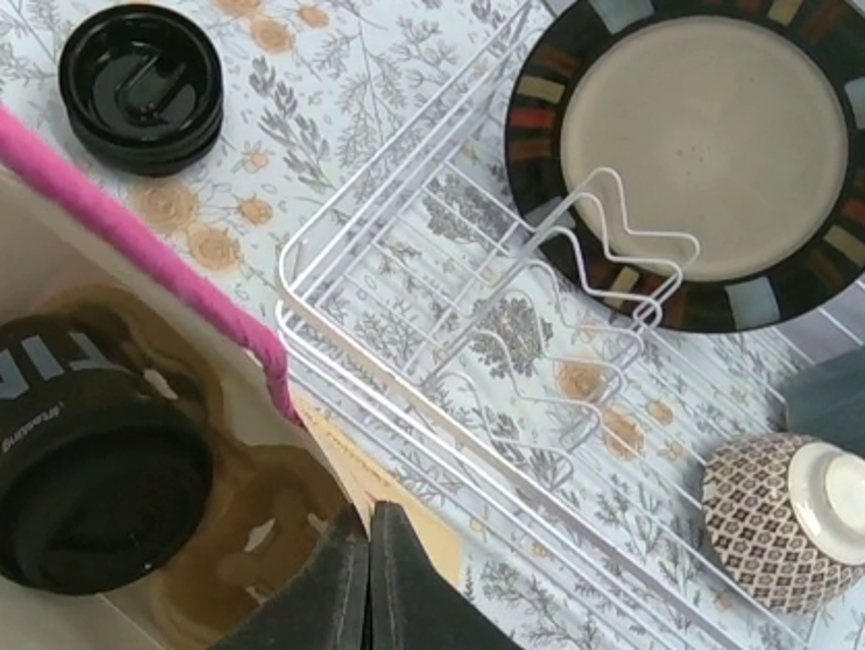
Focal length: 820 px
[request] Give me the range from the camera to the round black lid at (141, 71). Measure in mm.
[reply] 471
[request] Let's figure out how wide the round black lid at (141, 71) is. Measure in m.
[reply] 0.088
